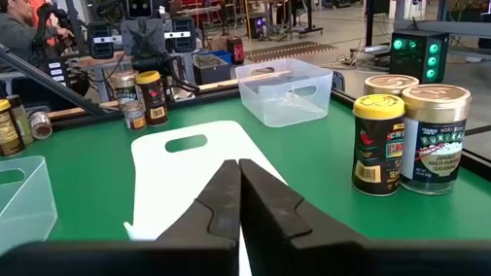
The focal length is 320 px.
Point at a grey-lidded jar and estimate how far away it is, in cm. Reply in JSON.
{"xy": [433, 138], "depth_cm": 32.1}
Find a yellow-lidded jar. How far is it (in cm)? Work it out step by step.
Position in the image: (378, 143)
Edges: (378, 195), (379, 94)
Size in pixels = √((379 − 378)² + (195 − 94)²) = 101 px
Physical size ≈ 11.5 cm
Distance = focal length × physical size ÷ size in pixels = 320 × 11.5 ÷ 101 = 36.4 cm
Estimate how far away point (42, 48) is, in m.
2.137
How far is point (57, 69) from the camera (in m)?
2.079
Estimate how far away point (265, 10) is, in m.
5.113
